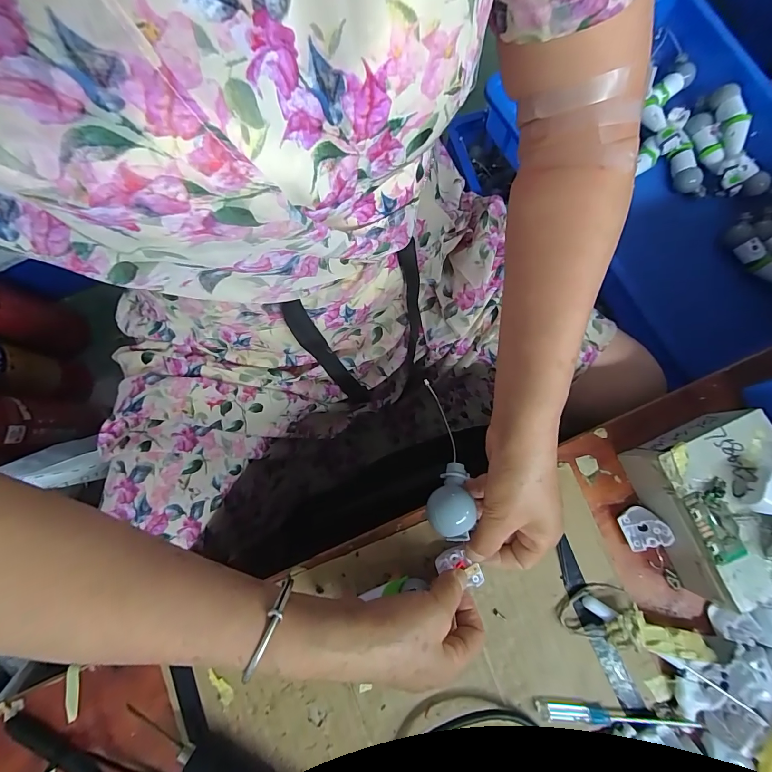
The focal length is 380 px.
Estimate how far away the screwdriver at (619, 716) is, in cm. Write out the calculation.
Edges: (535, 708), (703, 728)
Real size parallel to the image plane: about 12.9 cm
Size in the image = sqrt((703 - 535)^2 + (728 - 708)^2) = 169 px
Depth = focal length * real size / size in the image = 380 * 12.9 / 169 = 29.0 cm
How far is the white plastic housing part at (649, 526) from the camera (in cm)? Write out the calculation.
Edges: (634, 505), (655, 549)
Real size parallel to the image plane: about 4.1 cm
Size in the image = sqrt((655 - 634)^2 + (549 - 505)^2) = 49 px
Depth = focal length * real size / size in the image = 380 * 4.1 / 49 = 31.8 cm
